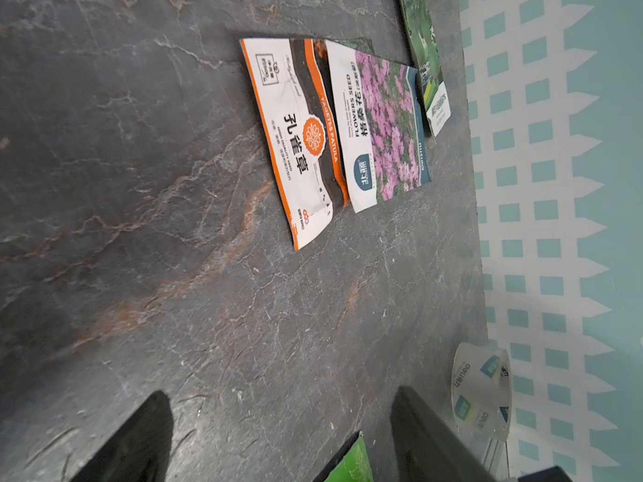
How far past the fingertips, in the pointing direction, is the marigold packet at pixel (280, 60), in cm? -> 14.2 centimetres
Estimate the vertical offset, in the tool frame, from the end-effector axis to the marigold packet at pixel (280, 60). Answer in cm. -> up by 9.1 centimetres
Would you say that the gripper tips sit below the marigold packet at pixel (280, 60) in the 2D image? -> yes
